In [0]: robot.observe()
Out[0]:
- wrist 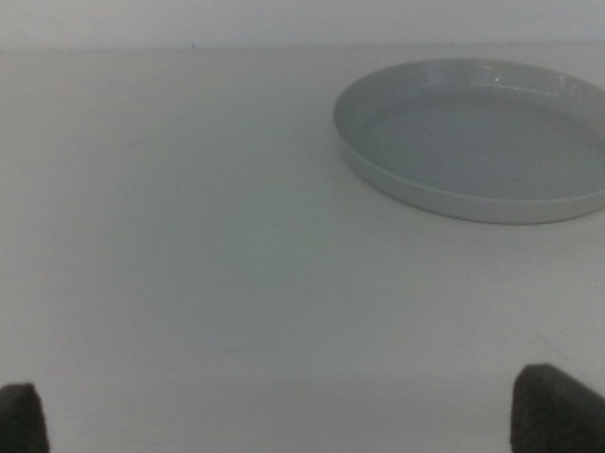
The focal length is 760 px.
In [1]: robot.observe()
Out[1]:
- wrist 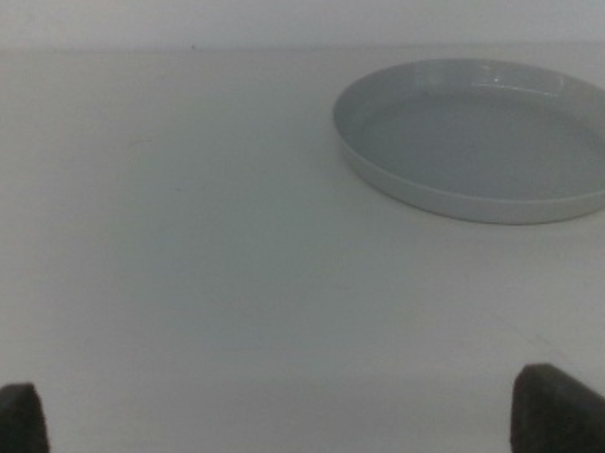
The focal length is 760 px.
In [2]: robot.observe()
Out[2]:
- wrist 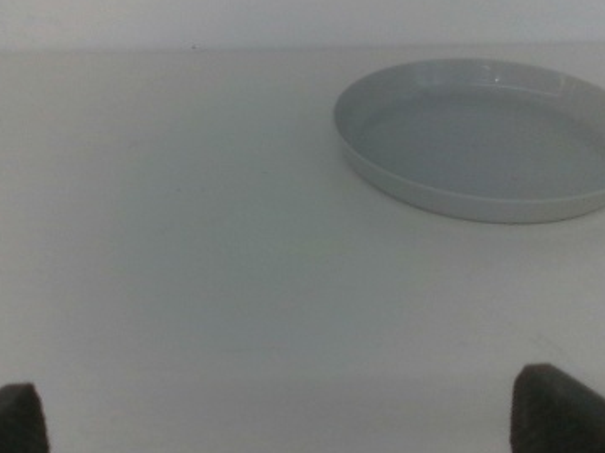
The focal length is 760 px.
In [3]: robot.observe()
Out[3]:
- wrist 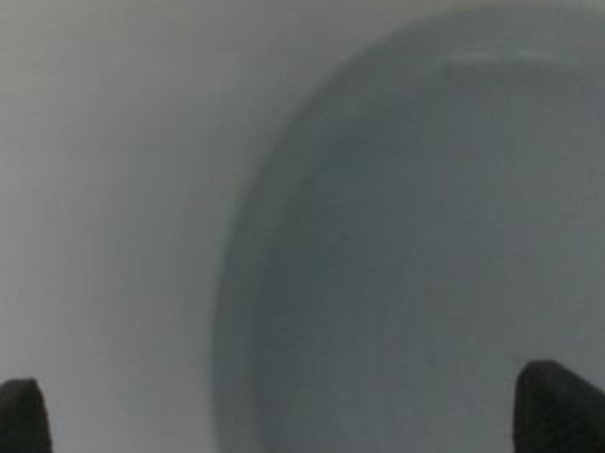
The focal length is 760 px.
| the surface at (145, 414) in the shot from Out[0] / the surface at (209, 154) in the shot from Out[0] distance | 21.6 cm |
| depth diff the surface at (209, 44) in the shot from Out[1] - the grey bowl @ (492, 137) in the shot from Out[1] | 12.4 cm |
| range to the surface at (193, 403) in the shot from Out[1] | 30.2 cm |
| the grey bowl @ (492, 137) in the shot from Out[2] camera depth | 49.5 cm |
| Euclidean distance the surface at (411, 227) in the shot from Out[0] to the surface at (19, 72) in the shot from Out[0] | 34.6 cm |
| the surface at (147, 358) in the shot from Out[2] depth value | 32.4 cm |
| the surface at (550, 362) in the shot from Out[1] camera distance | 32.4 cm |
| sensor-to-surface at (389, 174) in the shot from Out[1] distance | 42.4 cm |
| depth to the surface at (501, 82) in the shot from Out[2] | 55.0 cm |
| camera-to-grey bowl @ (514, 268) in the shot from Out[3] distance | 21.8 cm |
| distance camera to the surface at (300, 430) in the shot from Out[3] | 19.4 cm |
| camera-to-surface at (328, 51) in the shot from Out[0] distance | 62.3 cm |
